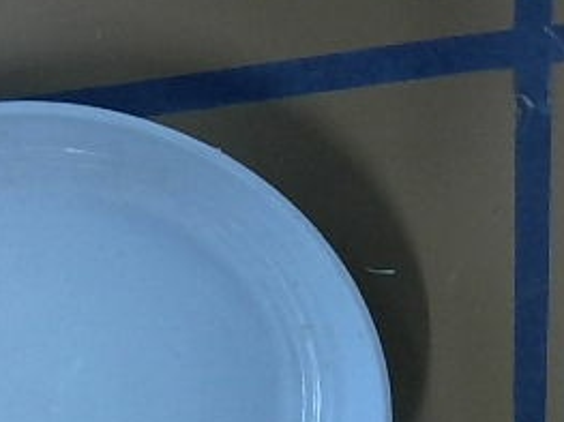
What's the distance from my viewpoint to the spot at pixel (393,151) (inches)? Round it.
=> About 11 in from the camera.
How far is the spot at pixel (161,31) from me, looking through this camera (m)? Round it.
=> That's 0.27 m.
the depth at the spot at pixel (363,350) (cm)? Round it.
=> Approximately 28 cm.
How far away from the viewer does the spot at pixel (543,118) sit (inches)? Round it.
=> Roughly 11 in.
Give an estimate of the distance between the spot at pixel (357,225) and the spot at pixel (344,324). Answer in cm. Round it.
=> Straight line: 3 cm.
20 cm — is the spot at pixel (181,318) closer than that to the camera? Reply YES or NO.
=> NO
